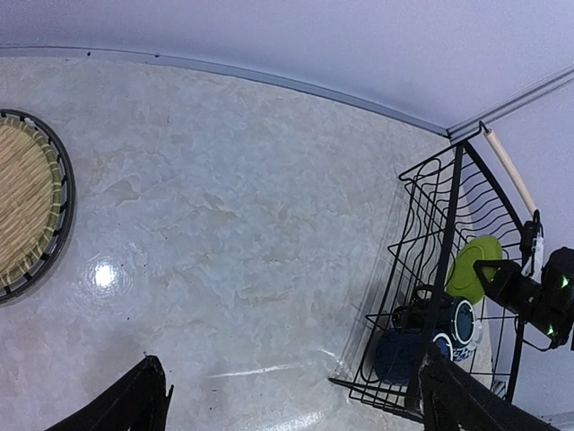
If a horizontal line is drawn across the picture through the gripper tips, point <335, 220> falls above it.
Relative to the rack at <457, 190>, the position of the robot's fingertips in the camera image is lower.
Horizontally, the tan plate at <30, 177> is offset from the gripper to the left.
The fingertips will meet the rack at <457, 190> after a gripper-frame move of 23.8 cm to the right, 5.7 cm down and 31.1 cm forward.
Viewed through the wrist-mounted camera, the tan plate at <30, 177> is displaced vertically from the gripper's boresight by 1.6 cm up.
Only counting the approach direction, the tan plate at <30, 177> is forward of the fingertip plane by 17.3 cm.
